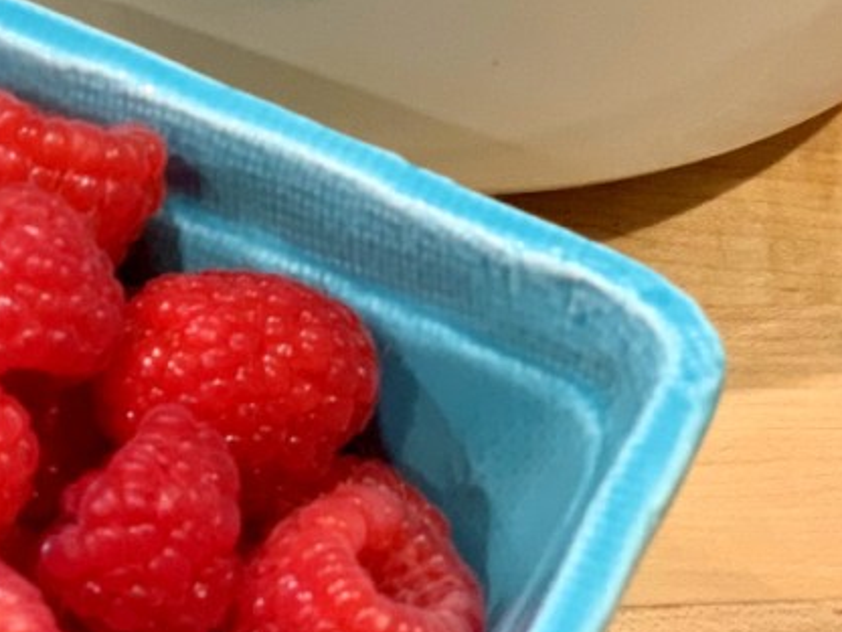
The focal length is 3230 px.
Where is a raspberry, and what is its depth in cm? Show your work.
Pixel: (247, 375)
Endpoints: (126, 327), (369, 420)
Size in the image = sqrt((369 - 126)^2 + (420 - 327)^2) = 260 px
True size ≈ 2.2 cm
Depth = focal length * true size / size in the image = 3230 * 2.2 / 260 = 27.3 cm
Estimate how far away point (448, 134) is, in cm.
30.2
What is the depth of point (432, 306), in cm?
27.9
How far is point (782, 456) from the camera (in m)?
0.31
